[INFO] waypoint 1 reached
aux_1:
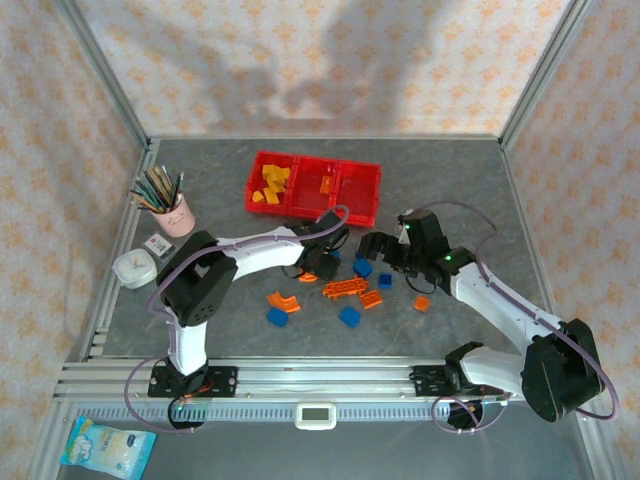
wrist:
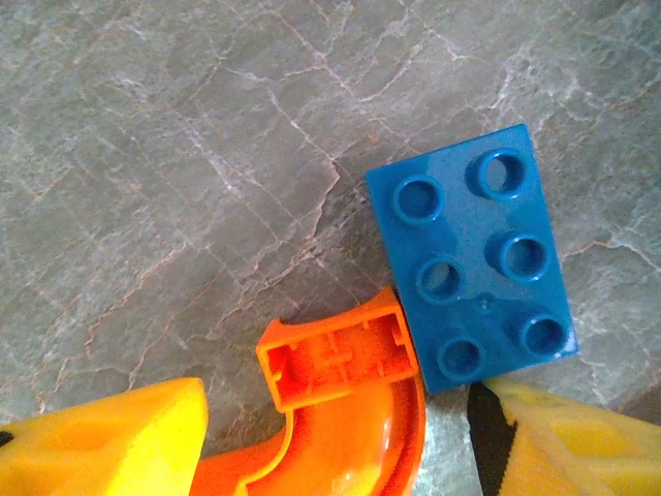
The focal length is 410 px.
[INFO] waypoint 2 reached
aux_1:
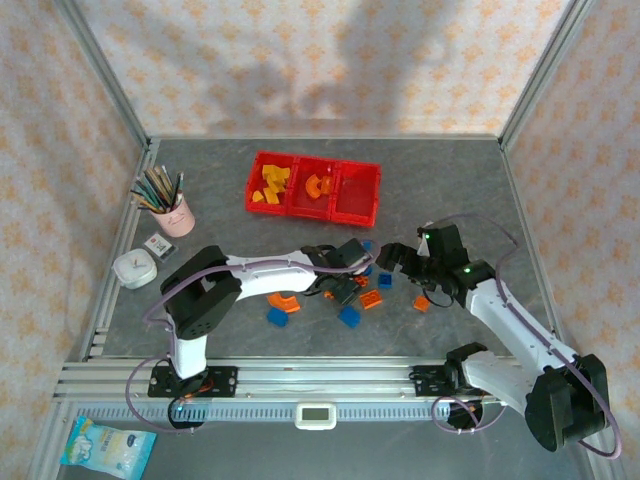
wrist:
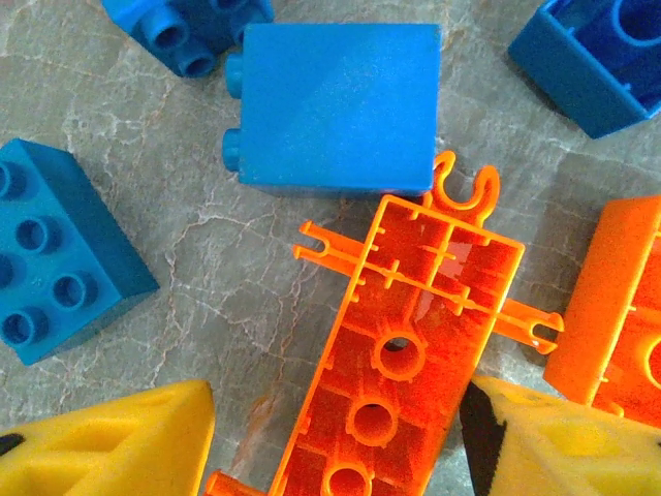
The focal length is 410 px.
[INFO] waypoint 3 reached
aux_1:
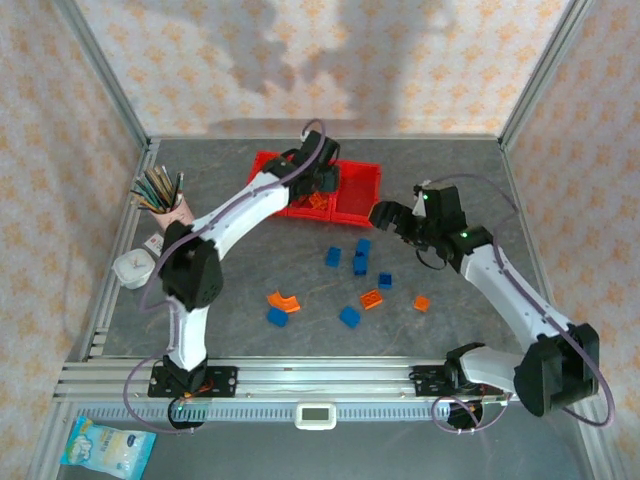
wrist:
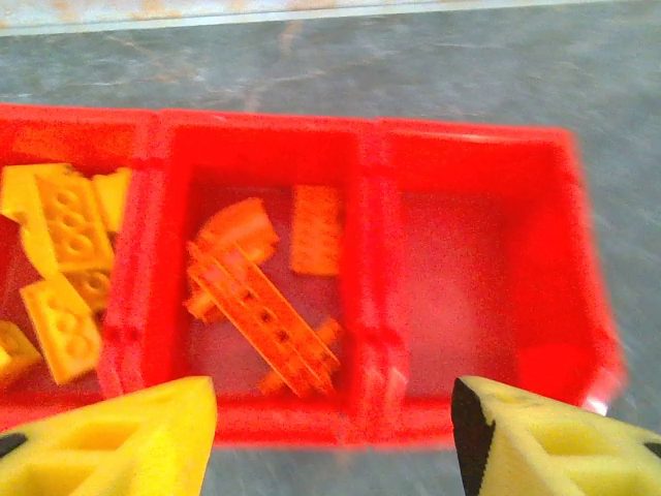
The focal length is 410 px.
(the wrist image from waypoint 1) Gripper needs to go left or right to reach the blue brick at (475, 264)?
right
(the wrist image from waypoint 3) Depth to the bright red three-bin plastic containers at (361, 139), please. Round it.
0.23 meters
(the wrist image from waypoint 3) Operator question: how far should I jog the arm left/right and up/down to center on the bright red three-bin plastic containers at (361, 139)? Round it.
right by 0.02 meters, up by 0.03 meters
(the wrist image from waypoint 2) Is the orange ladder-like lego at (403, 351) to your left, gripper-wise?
no
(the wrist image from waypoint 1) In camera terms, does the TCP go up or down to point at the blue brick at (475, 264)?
up
